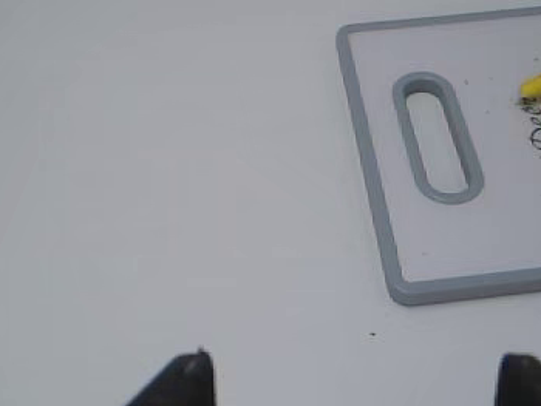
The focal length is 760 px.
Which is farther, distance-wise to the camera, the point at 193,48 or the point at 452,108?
the point at 193,48

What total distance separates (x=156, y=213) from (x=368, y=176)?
12.4 cm

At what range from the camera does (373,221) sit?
42.3 cm

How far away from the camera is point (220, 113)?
0.49 m

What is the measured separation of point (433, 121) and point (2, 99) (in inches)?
11.02

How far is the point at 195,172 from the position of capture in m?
0.46

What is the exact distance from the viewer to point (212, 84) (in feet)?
1.68

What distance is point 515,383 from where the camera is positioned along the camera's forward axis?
102 millimetres

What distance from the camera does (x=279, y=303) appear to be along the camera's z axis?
39.7 centimetres

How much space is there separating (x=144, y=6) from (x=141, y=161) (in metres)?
0.15

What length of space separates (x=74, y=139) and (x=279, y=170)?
0.429ft

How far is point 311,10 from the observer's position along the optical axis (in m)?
0.55

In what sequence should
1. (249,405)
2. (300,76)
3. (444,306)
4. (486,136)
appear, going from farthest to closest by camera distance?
(300,76)
(486,136)
(444,306)
(249,405)

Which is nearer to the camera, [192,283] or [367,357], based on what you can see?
[367,357]

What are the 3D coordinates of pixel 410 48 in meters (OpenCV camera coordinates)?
(0.095, -0.105, 0.511)

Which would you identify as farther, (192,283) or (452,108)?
(452,108)

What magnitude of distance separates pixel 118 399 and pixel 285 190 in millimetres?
150

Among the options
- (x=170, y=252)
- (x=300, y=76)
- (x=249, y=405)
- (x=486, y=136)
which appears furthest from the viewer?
(x=300, y=76)

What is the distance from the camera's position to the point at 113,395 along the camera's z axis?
372 millimetres

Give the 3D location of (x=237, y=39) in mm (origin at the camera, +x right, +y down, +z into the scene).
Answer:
(-23, -115, 539)

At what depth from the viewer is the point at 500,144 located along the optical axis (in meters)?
0.45

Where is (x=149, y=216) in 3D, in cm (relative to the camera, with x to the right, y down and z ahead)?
(-6.9, 0.8, 44.3)

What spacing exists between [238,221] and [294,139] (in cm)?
7.1
